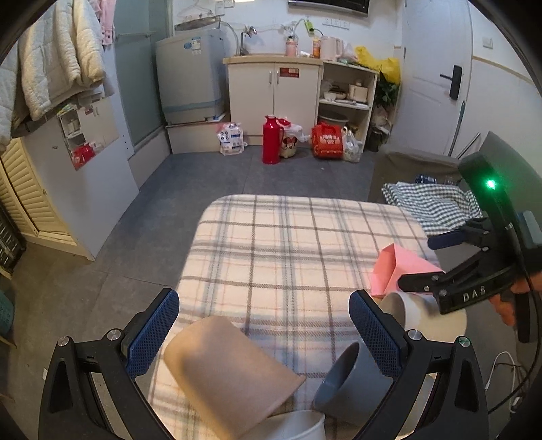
Operator: Point (x=253, y=295) is how far from the camera? Give it in centimetres. Answer in JSON.
Robot: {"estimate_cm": 23.3}
Operator: How far does point (x=177, y=226) lie from the point of view of this shot? Give it in centimetres. Answer in JSON.
Robot: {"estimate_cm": 103.6}
Operator: in the picture how much farther away point (x=338, y=97) is than point (x=355, y=233)
Give it in centimetres. Answer in JSON.
Robot: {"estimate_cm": 114.1}
Operator: How far are point (x=373, y=347) and point (x=338, y=97) from each other? Give it in centimetres. Answer in JSON.
Robot: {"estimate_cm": 191.8}
Operator: closer one? point (x=264, y=365) / point (x=373, y=347)
Answer in JSON.
Robot: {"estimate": "point (x=373, y=347)"}
Operator: Estimate how far from the lens point (x=291, y=137) is. Give it in centimetres. Answer in JSON.
Robot: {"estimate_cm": 139.3}
Operator: dist point (x=291, y=137) to point (x=177, y=226)? Give it in centimetres. Answer in JSON.
Robot: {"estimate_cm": 99.5}
